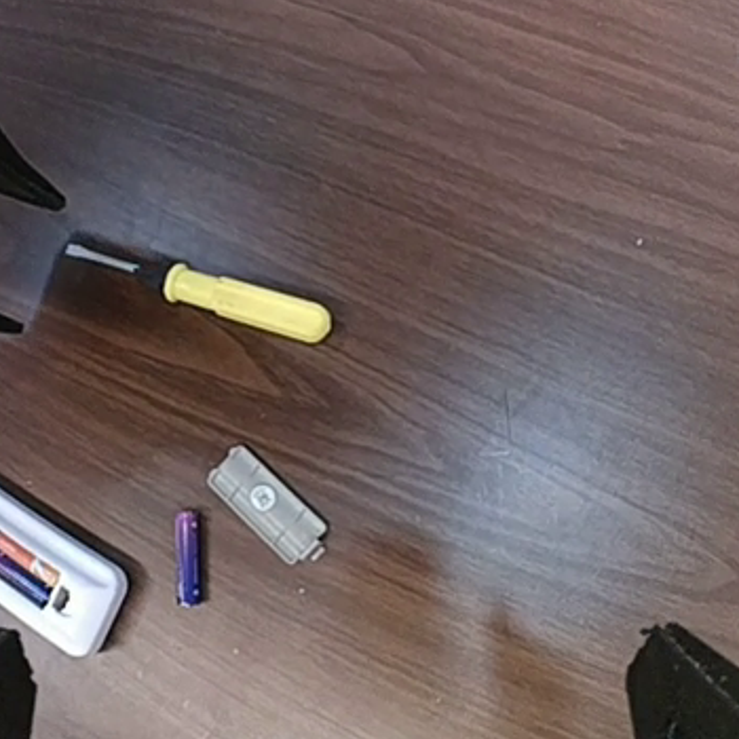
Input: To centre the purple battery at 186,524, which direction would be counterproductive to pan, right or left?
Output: Right
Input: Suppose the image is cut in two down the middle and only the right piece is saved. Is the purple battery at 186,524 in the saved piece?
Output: No
